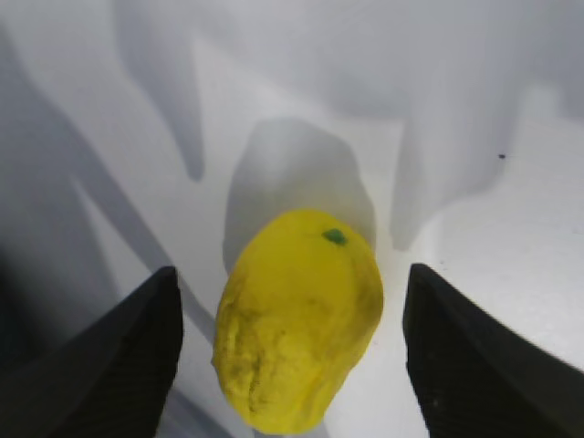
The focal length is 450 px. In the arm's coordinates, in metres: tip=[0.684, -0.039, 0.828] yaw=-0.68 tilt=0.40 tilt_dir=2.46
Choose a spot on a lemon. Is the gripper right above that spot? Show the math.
Lemon: pixel (297, 320)
Going straight down, the gripper lands at: (289, 296)
Offset right in the picture ≈ 0.004 m
Offset up in the picture ≈ -0.005 m
Picture right, in the arm's axes = (cos(yaw), sin(yaw)) = (cos(-0.68), sin(-0.68)) = (0.778, -0.629)
Picture up, in the arm's axes = (-sin(yaw), cos(yaw)) = (0.629, 0.778)
Move = offset right * picture right + offset up * picture up = 0.004 * (0.778, -0.629) + (-0.005) * (0.629, 0.778) = (0.000, -0.006) m
Goal = tip + move = (0.684, -0.039) + (0.000, -0.006) = (0.684, -0.045) m
Distance to move = sqrt(0.000^2 + (-0.006)^2) = 0.006 m
Lined up (within 0.02 m)? 0.006 < 0.02, so yes
